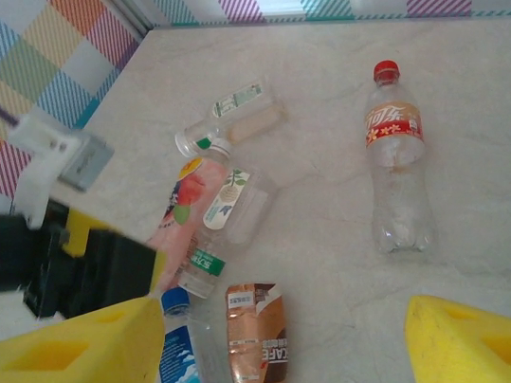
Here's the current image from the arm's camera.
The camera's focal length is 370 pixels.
If the shorter bottle at column 248, row 112 were nudged slightly rightward in the image, would it get farther sideways from the cap at column 386, row 70? No.
If you traced a finger across the picture starting from its left side, would it hit the cap at column 386, row 70 after the shorter bottle at column 248, row 112? Yes.
